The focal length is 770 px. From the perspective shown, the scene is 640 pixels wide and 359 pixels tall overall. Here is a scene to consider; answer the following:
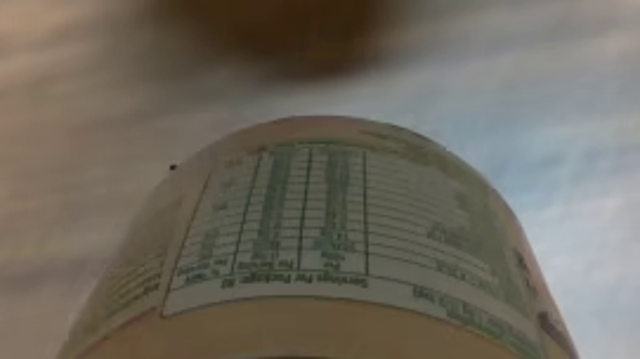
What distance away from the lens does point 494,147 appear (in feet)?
0.573

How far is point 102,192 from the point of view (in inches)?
7.30

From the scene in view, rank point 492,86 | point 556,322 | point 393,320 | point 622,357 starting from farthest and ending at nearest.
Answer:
1. point 622,357
2. point 492,86
3. point 556,322
4. point 393,320

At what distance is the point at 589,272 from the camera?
193 millimetres

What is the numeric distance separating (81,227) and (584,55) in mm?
125

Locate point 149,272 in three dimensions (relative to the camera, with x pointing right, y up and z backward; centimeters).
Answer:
(-1.9, -1.0, -8.6)

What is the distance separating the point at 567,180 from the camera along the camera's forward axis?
178 millimetres

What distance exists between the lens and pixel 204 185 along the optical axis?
10.2 cm

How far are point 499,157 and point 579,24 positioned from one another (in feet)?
0.113

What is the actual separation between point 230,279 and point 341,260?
1.1cm

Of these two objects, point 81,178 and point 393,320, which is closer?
point 393,320

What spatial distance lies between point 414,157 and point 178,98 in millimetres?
82

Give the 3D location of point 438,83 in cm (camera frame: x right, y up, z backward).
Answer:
(2.5, 2.1, -16.7)

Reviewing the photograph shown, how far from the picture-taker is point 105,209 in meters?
0.188

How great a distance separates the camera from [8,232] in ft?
0.635

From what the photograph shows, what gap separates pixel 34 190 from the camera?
0.610 feet

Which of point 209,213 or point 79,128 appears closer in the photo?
point 209,213

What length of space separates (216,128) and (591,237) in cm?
9.3

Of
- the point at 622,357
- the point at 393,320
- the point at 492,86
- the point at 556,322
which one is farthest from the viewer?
the point at 622,357

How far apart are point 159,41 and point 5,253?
7.6 cm

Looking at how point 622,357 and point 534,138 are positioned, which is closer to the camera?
point 534,138

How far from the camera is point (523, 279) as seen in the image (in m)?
0.093

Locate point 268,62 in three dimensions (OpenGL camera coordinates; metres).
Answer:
(-0.011, 0.025, -0.166)
